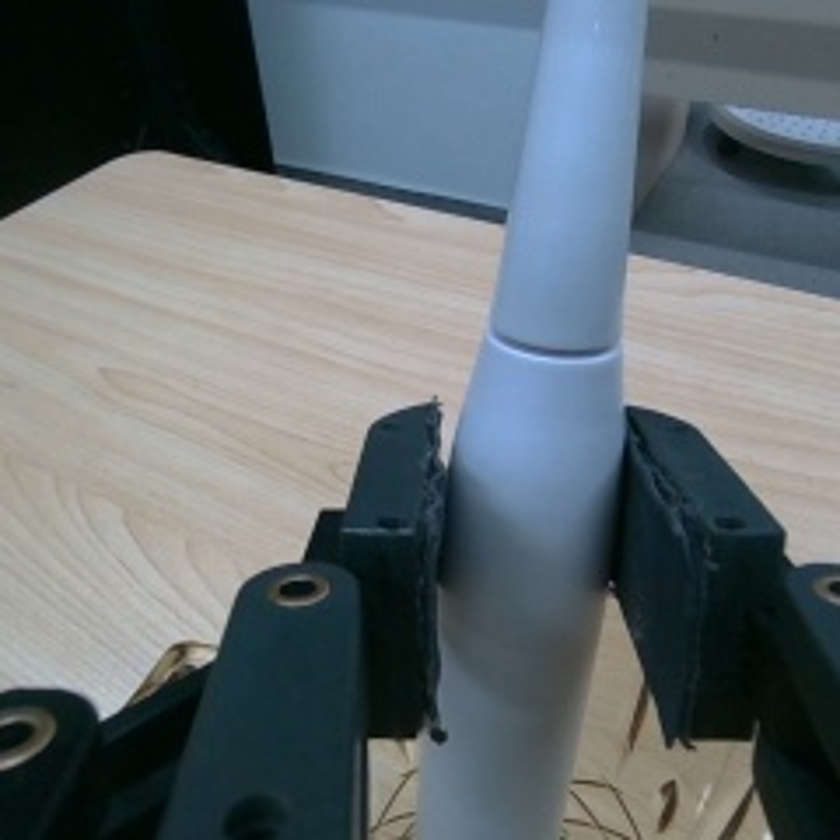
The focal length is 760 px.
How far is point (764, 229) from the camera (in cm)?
157.4
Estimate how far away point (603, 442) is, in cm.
9.1
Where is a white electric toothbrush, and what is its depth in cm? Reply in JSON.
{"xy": [537, 453], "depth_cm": 8.8}
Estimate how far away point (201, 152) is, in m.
1.390
